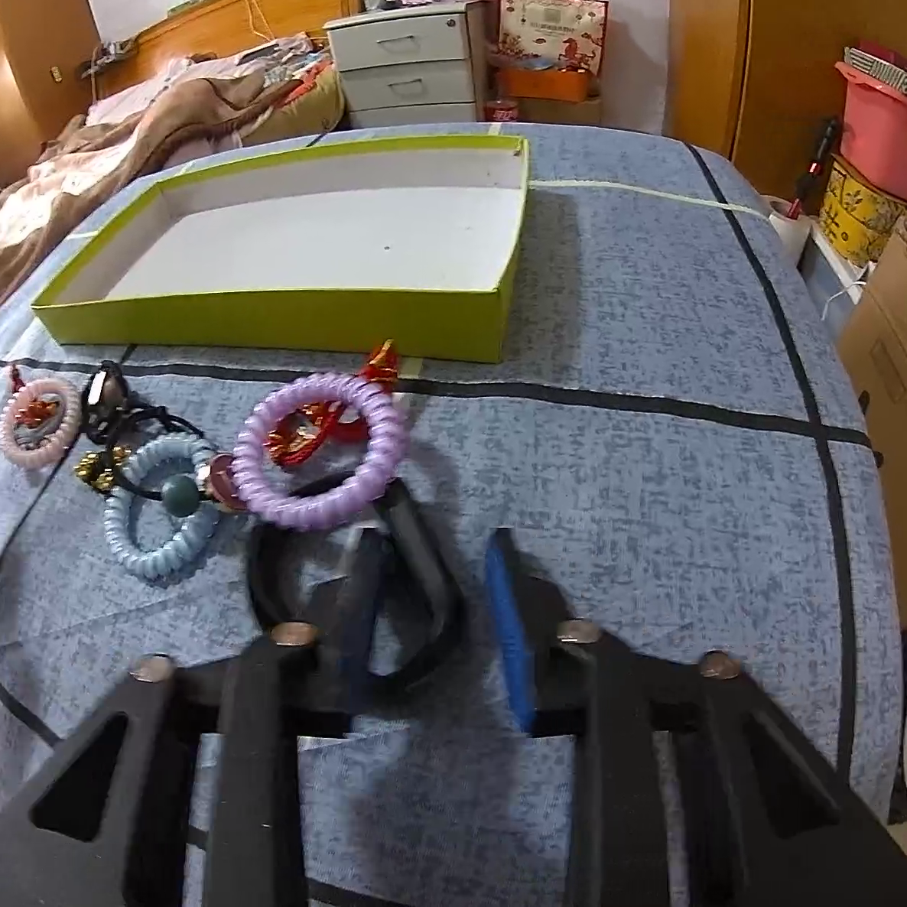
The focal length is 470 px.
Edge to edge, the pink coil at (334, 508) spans 5.2cm.
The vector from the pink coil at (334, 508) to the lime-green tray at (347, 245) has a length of 15.9cm.
